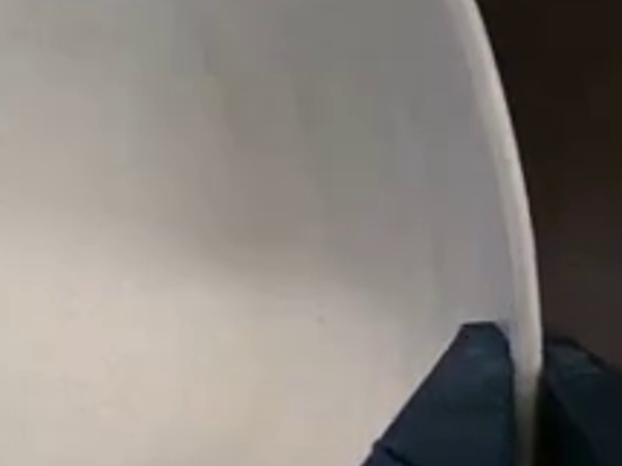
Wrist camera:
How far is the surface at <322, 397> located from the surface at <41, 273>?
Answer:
0.05 meters
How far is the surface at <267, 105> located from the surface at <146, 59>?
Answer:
0.02 meters
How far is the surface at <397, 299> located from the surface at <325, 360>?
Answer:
0.02 meters
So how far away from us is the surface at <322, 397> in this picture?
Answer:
0.14 meters
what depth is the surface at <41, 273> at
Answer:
0.16 meters
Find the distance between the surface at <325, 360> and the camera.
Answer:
0.14 meters
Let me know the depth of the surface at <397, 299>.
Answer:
0.13 meters
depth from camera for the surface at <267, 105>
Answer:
0.13 meters
